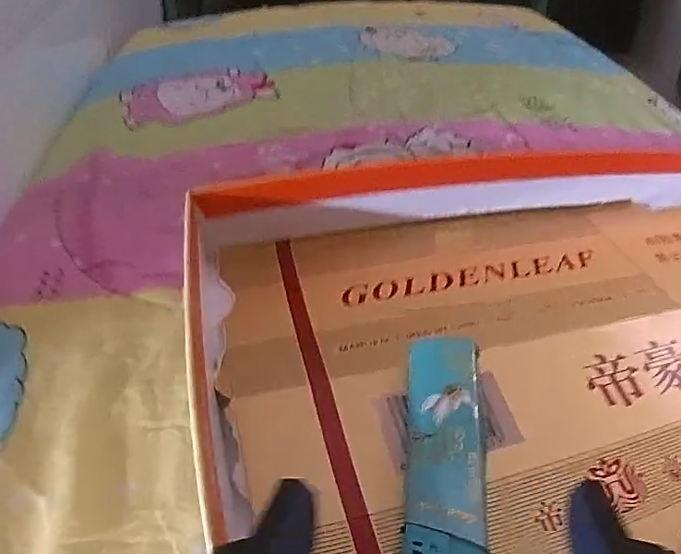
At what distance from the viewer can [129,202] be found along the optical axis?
0.28m

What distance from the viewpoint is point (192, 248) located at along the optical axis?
20.0 centimetres

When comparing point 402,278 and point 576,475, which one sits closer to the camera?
point 576,475

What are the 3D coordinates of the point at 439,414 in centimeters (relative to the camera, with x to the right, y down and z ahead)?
(2.8, 3.9, 15.8)

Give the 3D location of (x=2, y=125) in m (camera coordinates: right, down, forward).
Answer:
(-0.214, -0.098, 0.302)

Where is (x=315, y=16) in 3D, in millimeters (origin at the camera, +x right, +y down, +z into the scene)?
(-37, -284, 576)

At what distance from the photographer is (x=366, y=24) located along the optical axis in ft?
1.79

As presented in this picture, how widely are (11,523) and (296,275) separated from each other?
0.470ft

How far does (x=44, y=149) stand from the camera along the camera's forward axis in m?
0.36

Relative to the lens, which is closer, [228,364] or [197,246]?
[228,364]

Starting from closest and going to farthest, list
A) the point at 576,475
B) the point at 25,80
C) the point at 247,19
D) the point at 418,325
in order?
the point at 576,475
the point at 418,325
the point at 25,80
the point at 247,19

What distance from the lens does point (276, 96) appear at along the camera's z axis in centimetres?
38.9

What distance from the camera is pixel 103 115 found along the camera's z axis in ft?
1.27

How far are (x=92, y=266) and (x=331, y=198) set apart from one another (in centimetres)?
11.3

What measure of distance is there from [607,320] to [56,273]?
24.0 cm

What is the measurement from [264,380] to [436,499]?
71mm

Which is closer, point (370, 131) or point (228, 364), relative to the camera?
point (228, 364)

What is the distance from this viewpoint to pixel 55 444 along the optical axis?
0.561 ft

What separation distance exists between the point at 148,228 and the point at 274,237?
0.224 ft

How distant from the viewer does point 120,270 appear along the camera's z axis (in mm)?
241

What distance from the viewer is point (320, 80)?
0.41m

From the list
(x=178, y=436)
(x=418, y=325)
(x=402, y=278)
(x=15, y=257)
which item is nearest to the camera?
(x=178, y=436)

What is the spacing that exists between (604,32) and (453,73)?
83.33 inches
